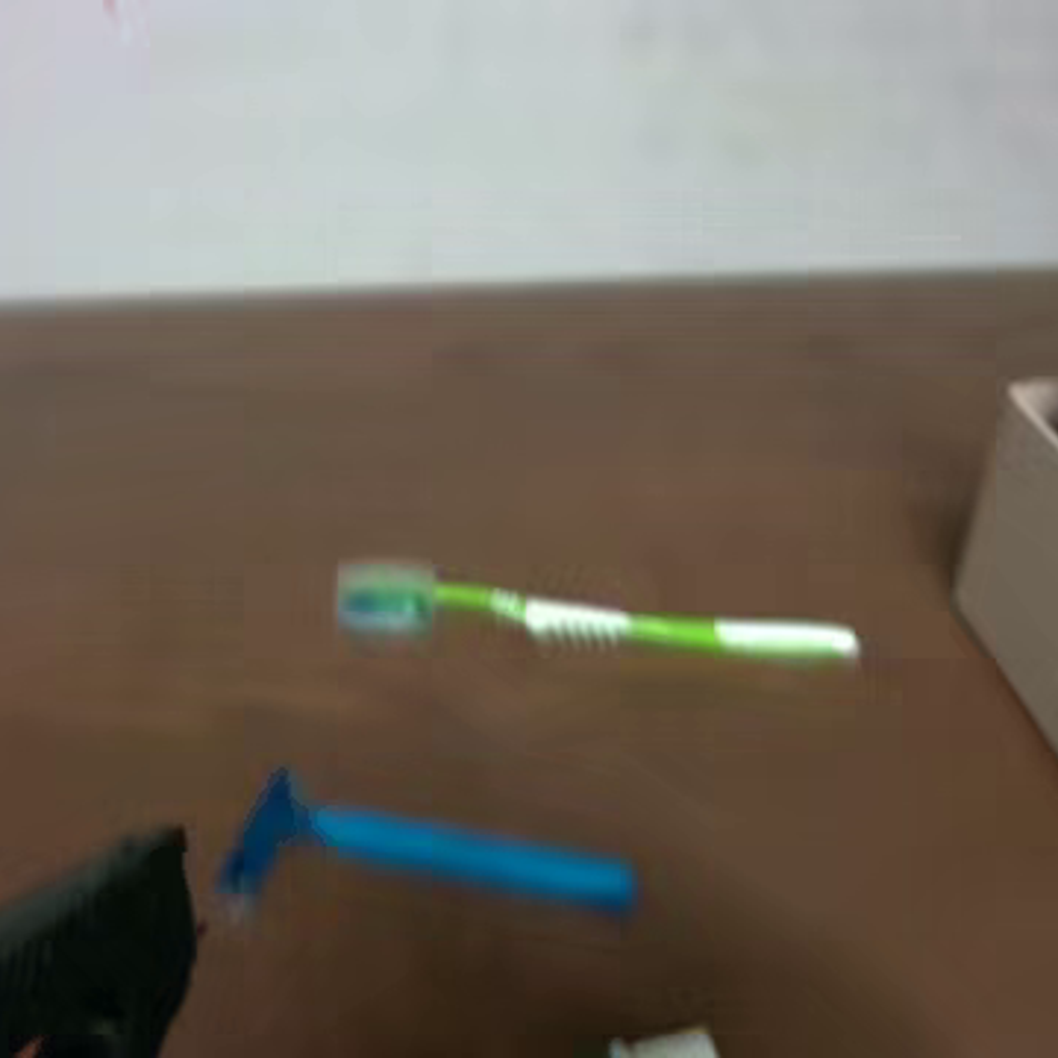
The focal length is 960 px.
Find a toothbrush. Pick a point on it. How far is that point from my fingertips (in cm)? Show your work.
Where the fingertips would meet: at (616, 869), depth ~ 9.5 cm
Toothbrush: at (395, 598), depth ~ 35.8 cm
Ahead = object depth - fingertip depth = 35.8 - 9.5 = 26.3 cm
Right of the fingertips ~ -8.6 cm
Down from the fingertips ~ -0.9 cm
Total distance = sqrt(ahead**2 + right**2 + down**2) = sqrt(26.3**2 + (-8.6)**2 + (-0.9)**2) = 27.7 cm
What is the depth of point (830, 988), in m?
0.25
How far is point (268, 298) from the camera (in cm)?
57.1
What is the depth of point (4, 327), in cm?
53.9
